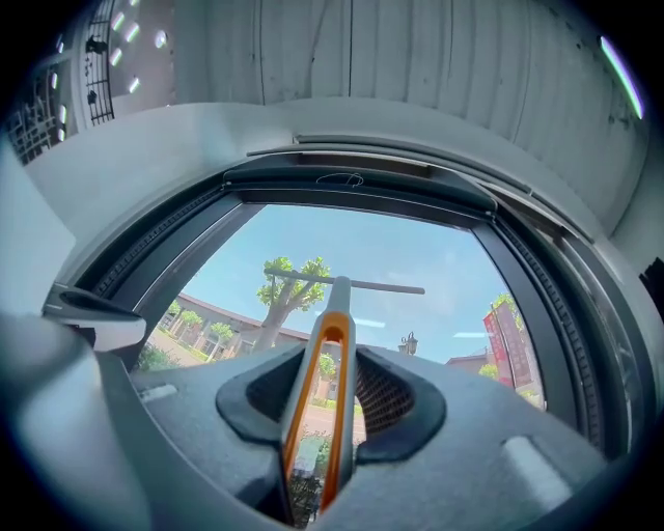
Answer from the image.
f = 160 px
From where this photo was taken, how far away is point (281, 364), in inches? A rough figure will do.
3 in.
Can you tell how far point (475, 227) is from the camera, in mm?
367 mm.
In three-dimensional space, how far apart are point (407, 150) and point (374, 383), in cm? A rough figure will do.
117 cm.
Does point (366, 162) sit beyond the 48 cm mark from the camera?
Yes.
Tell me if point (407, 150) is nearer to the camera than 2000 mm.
Yes.
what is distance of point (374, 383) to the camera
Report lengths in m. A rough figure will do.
0.07 m.
